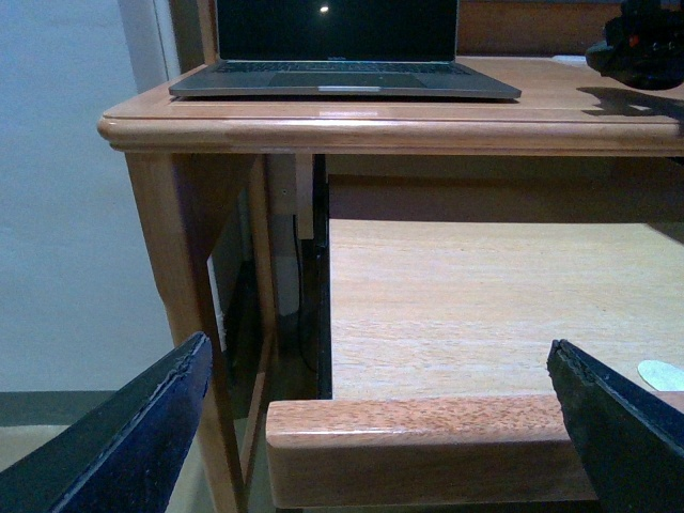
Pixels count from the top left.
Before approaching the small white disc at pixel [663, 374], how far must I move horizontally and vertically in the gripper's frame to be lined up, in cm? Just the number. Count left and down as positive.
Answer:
-14.3, 7.6
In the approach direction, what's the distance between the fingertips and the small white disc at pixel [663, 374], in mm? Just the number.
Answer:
68
